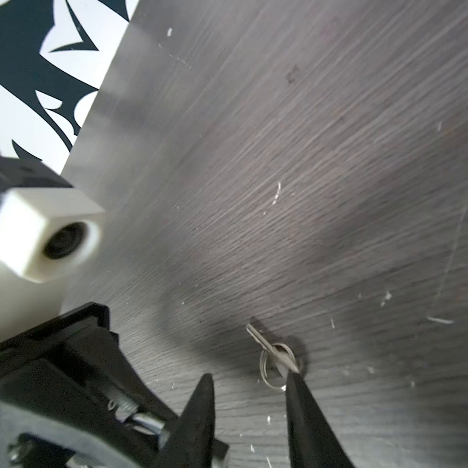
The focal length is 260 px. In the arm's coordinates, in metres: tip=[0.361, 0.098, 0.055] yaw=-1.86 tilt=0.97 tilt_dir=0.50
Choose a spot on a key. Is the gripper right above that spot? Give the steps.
Key: at (280, 356)
Spot straight below the gripper: (311, 362)
Gap right in the picture ~ -0.019 m
Gap up in the picture ~ 0.000 m
Picture right, in the arm's axes = (cos(yaw), sin(yaw)) = (cos(-1.86), sin(-1.86)) = (-0.285, -0.958)
Picture up, in the arm's axes = (-sin(yaw), cos(yaw)) = (0.958, -0.285)
Move = gap right * picture right + gap up * picture up = -0.019 * (-0.285, -0.958) + 0.000 * (0.958, -0.285) = (0.005, 0.018) m
Target = tip + move = (0.361, 0.098) + (0.005, 0.018) = (0.366, 0.116) m
Distance to move = sqrt(0.005**2 + 0.018**2) = 0.019 m
Lined up (within 0.02 m)? 0.019 < 0.02, so yes
